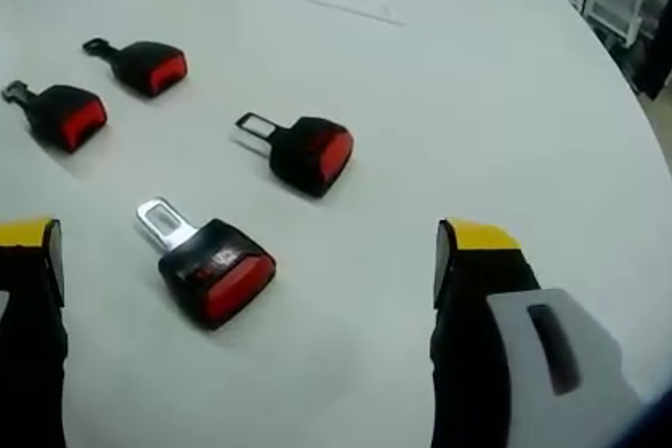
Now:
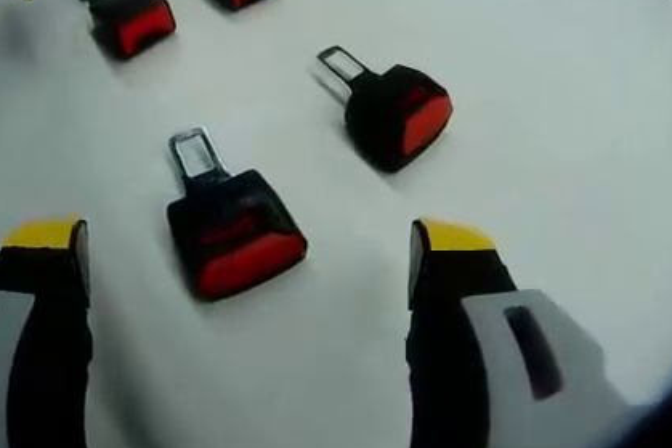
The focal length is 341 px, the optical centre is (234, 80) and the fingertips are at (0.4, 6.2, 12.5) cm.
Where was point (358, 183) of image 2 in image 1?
[294, 212]
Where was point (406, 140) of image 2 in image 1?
[323, 171]
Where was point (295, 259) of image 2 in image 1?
[271, 275]
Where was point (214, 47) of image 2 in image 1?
[144, 131]
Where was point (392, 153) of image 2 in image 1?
[316, 183]
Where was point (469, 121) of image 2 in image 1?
[369, 150]
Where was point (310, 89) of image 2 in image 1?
[235, 151]
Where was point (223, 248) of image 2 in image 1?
[215, 278]
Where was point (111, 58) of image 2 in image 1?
[57, 153]
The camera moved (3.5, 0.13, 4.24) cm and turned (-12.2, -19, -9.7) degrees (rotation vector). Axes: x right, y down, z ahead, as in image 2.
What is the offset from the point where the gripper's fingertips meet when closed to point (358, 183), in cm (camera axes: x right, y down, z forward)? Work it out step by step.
In image 1: (294, 212)
Lens distortion: too large to triangulate
Depth ≈ 16.6 cm
Right of the camera ≈ 6.6 cm
Down from the camera ≈ 5.5 cm
Offset = (right, down, depth) - fingertips = (6.6, 5.5, 16.6) - (0.4, 6.2, 12.5) = (6.2, -0.7, 4.1) cm
Would closing now pinch that exact spot? no
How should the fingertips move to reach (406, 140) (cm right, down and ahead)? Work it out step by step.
In image 1: (323, 171)
Lens distortion: too large to triangulate
Depth ≈ 15.7 cm
Right of the camera ≈ 8.8 cm
Down from the camera ≈ 3.1 cm
Offset = (right, down, depth) - fingertips = (8.8, 3.1, 15.7) - (0.4, 6.2, 12.5) = (8.4, -3.1, 3.2) cm
Would closing now pinch that exact spot? no
